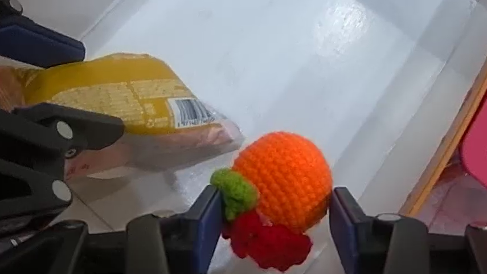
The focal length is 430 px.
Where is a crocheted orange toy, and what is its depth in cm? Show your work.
Position in the image: (276, 189)
Opposite edges: (244, 149), (309, 251)
Apparent size = √((309 - 244)² + (251 - 149)²) = 121 px
Actual size ≈ 4.2 cm
Distance from the camera = focal length × actual size / apparent size = 430 × 4.2 / 121 = 14.9 cm
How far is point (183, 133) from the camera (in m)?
0.211
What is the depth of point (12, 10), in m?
0.144
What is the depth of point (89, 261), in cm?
8.3
